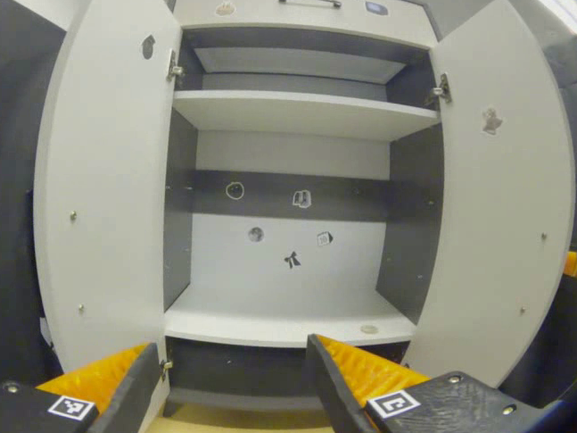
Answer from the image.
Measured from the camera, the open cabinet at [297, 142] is 0.70 m away.
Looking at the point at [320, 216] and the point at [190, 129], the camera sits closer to the point at [190, 129].
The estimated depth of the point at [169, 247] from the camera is 0.52 m.
